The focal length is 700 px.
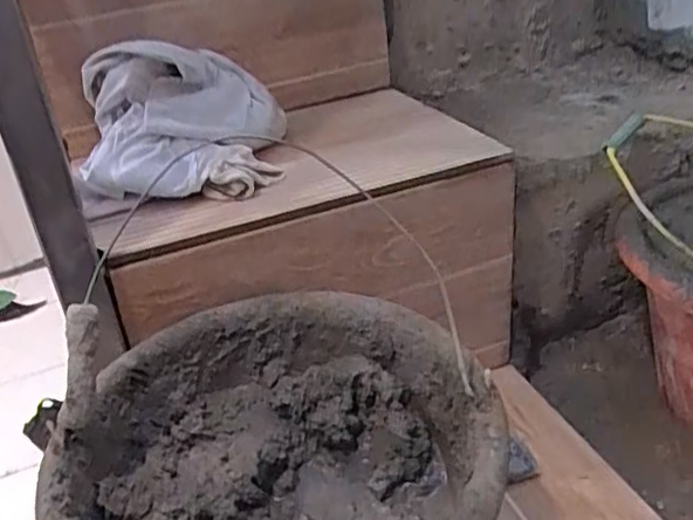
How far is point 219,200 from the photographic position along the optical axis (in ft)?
1.887

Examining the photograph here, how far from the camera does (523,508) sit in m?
0.581

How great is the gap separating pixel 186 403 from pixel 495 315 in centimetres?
33.2

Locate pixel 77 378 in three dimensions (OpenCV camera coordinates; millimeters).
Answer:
(-163, 72, 424)

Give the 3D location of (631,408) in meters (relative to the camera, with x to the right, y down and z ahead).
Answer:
(0.293, 0.152, 0.718)

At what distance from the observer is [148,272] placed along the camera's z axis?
1.733 feet

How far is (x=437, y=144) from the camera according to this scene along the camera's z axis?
0.665 metres

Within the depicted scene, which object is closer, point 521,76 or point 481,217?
point 481,217

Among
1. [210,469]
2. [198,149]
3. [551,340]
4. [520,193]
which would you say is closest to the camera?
[210,469]

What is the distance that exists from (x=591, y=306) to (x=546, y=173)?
0.608 ft

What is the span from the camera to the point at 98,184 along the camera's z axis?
0.569 m

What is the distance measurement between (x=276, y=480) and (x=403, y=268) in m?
0.222

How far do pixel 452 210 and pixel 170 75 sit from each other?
28.6cm

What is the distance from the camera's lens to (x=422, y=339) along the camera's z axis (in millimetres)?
491

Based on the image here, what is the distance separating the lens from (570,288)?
773 millimetres

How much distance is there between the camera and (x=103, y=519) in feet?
1.405

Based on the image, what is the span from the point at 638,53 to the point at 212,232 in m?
0.654

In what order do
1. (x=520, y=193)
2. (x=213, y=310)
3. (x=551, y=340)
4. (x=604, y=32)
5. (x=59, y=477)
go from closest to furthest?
1. (x=59, y=477)
2. (x=213, y=310)
3. (x=520, y=193)
4. (x=551, y=340)
5. (x=604, y=32)

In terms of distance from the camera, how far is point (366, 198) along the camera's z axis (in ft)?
1.904

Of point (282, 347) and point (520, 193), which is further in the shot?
point (520, 193)

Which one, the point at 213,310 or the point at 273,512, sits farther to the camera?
the point at 213,310

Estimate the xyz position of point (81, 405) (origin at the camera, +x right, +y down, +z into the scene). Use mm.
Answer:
(-162, 89, 425)

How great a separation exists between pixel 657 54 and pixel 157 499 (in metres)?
0.828
